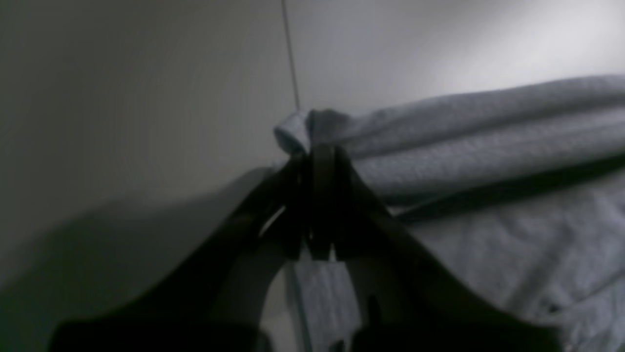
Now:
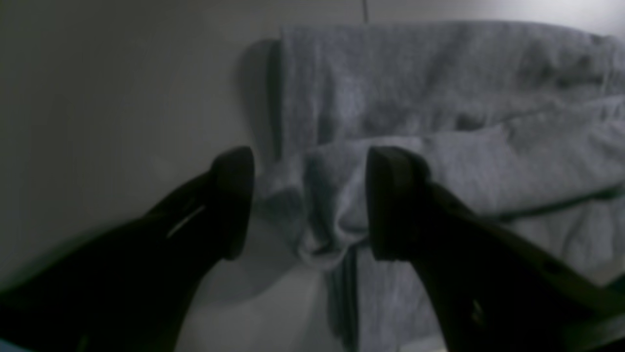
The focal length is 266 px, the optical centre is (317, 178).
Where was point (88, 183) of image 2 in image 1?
out of view
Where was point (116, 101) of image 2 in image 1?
out of view
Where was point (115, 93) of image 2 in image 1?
out of view
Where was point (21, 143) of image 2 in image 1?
out of view
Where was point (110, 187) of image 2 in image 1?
out of view
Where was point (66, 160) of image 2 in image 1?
out of view
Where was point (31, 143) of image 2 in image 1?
out of view
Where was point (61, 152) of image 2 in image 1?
out of view
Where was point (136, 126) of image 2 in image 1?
out of view
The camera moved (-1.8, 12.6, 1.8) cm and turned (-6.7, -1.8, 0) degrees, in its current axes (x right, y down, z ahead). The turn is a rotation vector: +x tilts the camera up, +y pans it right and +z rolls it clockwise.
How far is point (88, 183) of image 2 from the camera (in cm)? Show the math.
In image 1: out of view, so can't triangulate
Depth by eye: about 13.3 cm
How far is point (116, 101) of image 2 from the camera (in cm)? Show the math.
In image 1: out of view, so can't triangulate
Depth by eye: about 13.4 cm
